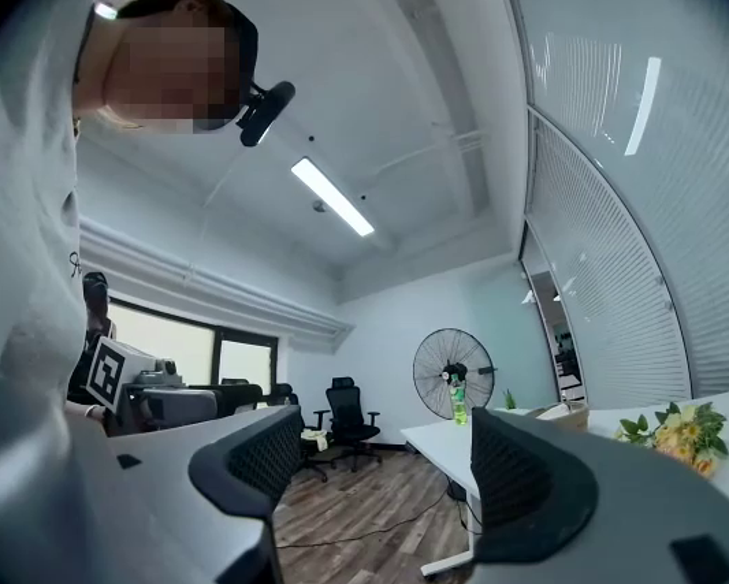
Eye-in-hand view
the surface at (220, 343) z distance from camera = 229.2cm
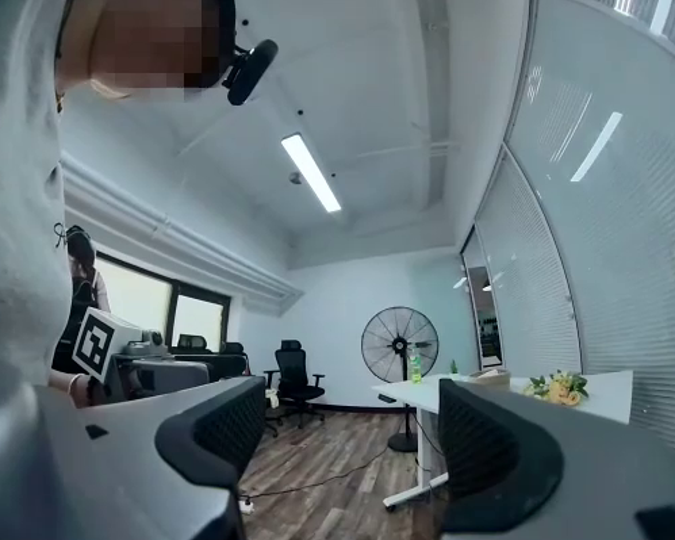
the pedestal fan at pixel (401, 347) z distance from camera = 191.6cm
